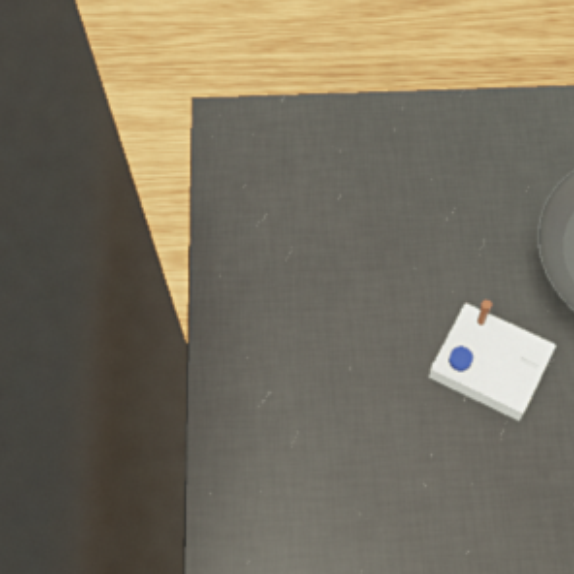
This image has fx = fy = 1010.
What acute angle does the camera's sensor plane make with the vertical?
63°

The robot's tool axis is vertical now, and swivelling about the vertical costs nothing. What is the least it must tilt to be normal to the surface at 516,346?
0°

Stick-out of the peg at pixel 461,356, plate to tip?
0.9 centimeters

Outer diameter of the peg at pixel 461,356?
2.1 centimeters

